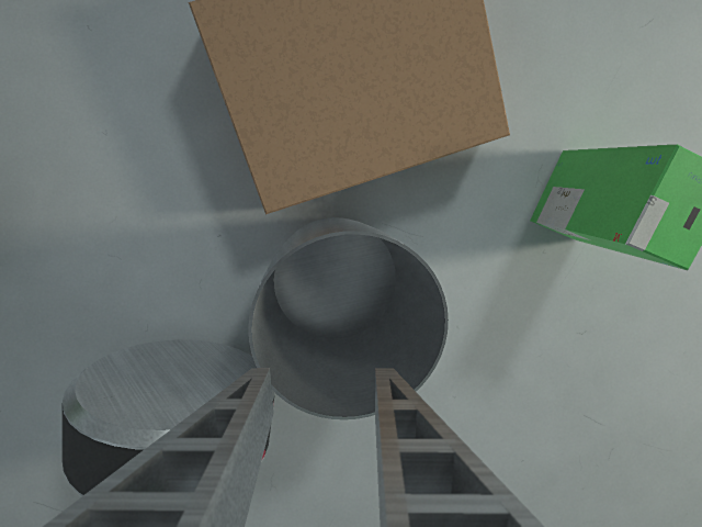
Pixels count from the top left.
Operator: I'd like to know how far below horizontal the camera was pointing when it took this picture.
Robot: 75°
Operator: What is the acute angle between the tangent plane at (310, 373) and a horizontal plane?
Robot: 87°
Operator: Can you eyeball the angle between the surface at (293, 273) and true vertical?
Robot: 90°
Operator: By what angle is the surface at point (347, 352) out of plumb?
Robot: 4°
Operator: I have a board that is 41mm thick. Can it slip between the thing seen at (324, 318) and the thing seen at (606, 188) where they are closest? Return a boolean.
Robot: True
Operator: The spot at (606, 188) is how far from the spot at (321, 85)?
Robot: 132mm
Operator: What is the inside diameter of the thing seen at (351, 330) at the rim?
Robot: 72mm
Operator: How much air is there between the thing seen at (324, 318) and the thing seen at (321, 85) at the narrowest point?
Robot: 11mm
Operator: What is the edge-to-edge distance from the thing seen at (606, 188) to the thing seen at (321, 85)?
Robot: 44mm
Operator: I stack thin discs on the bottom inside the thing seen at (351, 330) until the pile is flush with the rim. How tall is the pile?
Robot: 67mm
